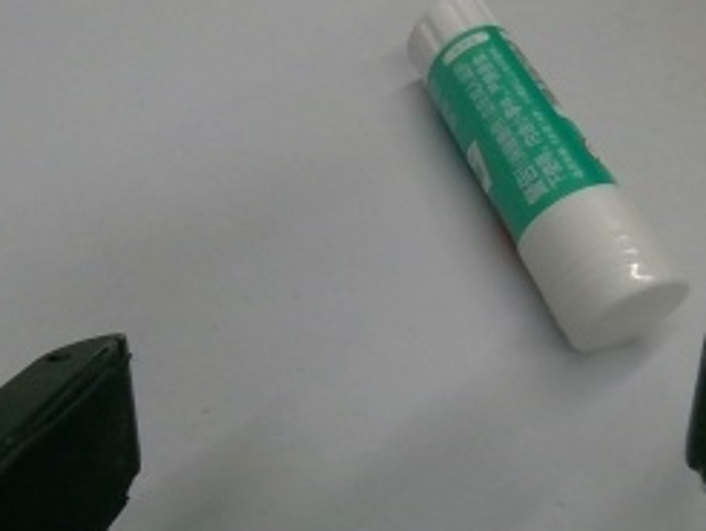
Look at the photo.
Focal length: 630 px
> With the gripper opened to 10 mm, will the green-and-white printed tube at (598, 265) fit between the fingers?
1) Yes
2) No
2) No
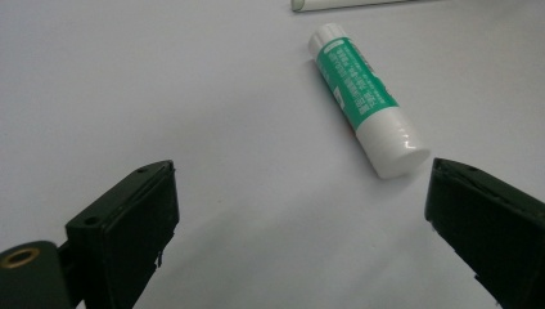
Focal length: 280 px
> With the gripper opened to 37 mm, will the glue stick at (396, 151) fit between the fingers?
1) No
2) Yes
2) Yes
